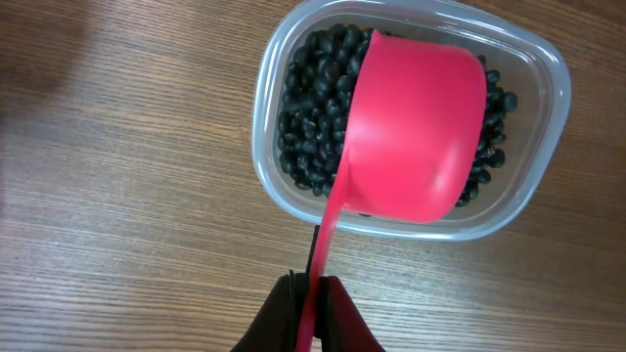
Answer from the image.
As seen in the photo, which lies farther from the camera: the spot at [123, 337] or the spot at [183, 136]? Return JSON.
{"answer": "spot at [123, 337]"}
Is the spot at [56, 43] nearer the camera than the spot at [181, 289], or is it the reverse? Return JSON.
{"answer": "spot at [56, 43]"}
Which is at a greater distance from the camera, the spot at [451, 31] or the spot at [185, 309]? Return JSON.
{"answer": "spot at [185, 309]"}
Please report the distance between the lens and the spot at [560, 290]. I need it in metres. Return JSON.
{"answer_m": 0.304}
